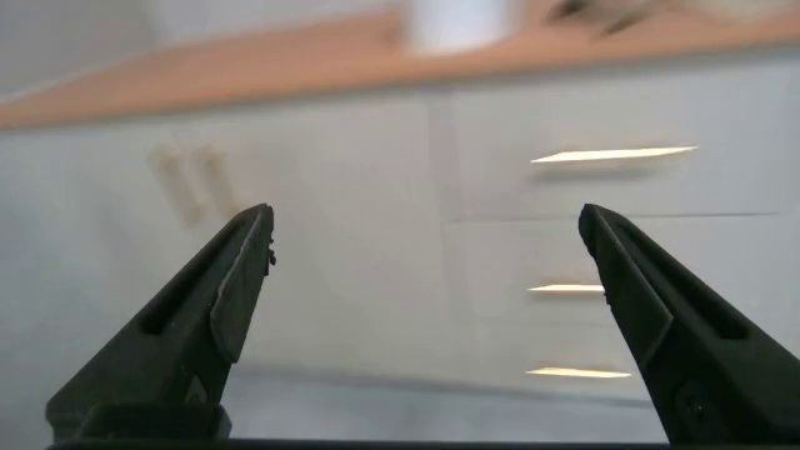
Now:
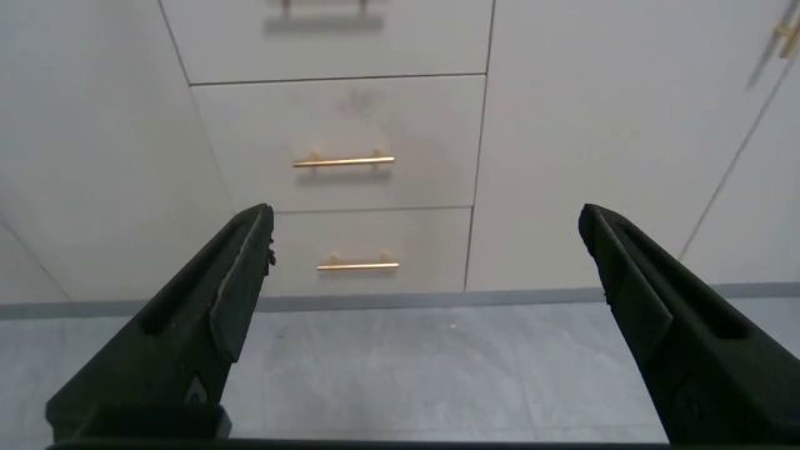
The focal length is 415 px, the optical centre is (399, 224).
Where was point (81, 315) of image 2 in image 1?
[296, 383]
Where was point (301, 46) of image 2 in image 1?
[569, 193]
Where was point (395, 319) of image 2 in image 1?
[595, 418]
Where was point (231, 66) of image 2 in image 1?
[498, 208]
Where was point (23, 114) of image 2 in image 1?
[311, 240]
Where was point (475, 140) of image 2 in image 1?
[732, 271]
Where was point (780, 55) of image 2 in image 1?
out of view
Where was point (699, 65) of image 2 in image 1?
out of view
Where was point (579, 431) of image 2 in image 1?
out of view
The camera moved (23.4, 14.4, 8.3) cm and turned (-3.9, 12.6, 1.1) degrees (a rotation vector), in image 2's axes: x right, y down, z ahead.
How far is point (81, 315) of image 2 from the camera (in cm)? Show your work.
Same point in image 1: (296, 383)
Lens distortion: small
Without the rotation = (296, 383) rotated by (3.9, -12.6, -1.1) degrees = (199, 366)
Disparity in x = 199 − 81 = 118 px
Pixels from centre = 199 − 399 = -200 px
Depth = (focal length × move right − pixels from centre × move ahead) / disparity = (415 × 23.4 − (-200) × 8.3) / 118 = (9711 − (-1660)) / 118 = 11371 / 118 = 96.4 cm
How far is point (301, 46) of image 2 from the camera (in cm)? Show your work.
Same point in image 1: (569, 193)
Lens distortion: small
Without the rotation = (569, 193) rotated by (3.9, -12.6, -1.1) degrees = (470, 165)
Disparity in x = 470 − 301 = 169 px
Pixels from centre = 470 − 399 = 71 px
Depth = (focal length × move right − pixels from centre × move ahead) / disparity = (415 × 23.4 − 71 × 8.3) / 169 = (9711 − 589.3) / 169 = 9121.7 / 169 = 54.0 cm
